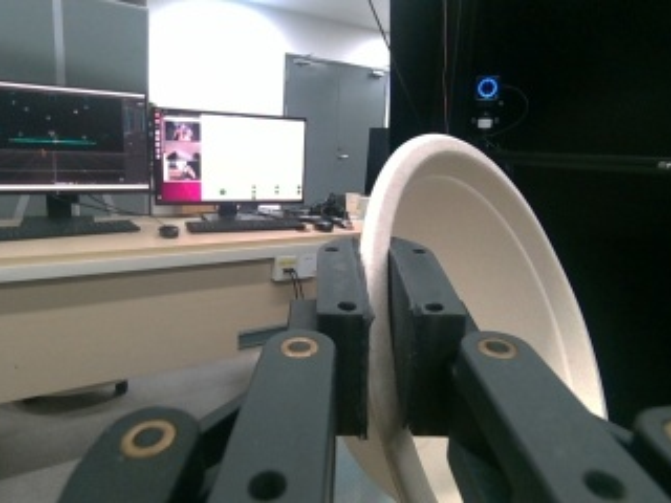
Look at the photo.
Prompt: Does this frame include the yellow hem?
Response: no

Prompt: Tell me how far into the scene pixel column 49, row 70 sits, measured from the camera. I need it in feet. Round it.
Response: Around 6 feet.

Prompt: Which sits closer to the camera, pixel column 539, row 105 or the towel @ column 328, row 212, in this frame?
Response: I'd need a view that shows the towel, and this one doesn't.

Prompt: Is pixel column 244, row 80 nearer the camera than pixel column 156, row 219, or is it the reverse?
Response: Pixel column 156, row 219 sits closer.

Prompt: Is the wooden desk @ column 91, row 304 at less than 2 feet from the camera?
Response: no

Prompt: Is a bowl in the frame?
Response: yes

